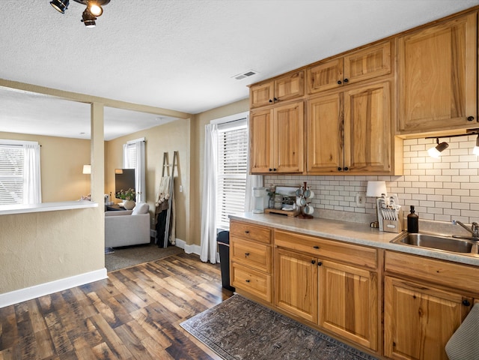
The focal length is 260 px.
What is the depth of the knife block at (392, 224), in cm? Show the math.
Opposite edges: (382, 225), (402, 225)
True span ≈ 16.7 cm
Apparent span = 402 − 382 = 20 px
Distance = focal length × true span / apparent span = 260 × 16.7 / 20 = 217.1 cm
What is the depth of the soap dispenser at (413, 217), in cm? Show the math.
Opposite edges: (412, 205), (412, 233)
True span ≈ 23.0 cm
Apparent span = 233 − 205 = 28 px
Distance = focal length × true span / apparent span = 260 × 23.0 / 28 = 213.6 cm
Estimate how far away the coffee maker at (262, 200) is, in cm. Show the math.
Opposite edges: (261, 187), (261, 213)
True span ≈ 31.6 cm
Apparent span = 213 − 187 = 26 px
Distance = focal length × true span / apparent span = 260 × 31.6 / 26 = 316.0 cm
